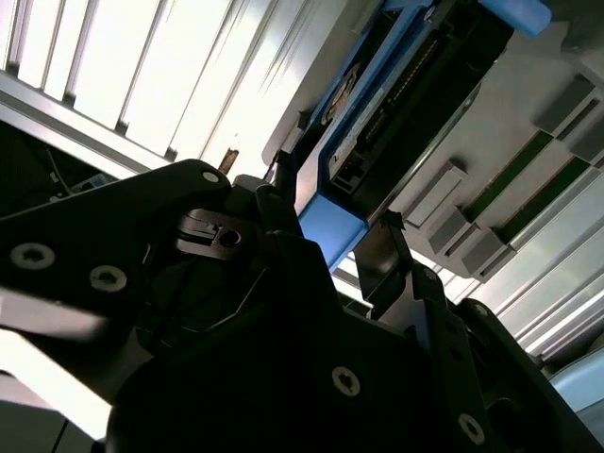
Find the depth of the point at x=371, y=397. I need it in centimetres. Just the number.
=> 6.4
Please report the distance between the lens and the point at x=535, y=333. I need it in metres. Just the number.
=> 0.356
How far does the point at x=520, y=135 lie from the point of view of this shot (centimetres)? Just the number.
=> 25.6
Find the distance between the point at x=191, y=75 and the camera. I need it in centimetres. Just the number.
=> 25.5
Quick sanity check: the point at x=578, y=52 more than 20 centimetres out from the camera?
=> no
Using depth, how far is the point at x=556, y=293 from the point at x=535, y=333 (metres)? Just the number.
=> 0.049
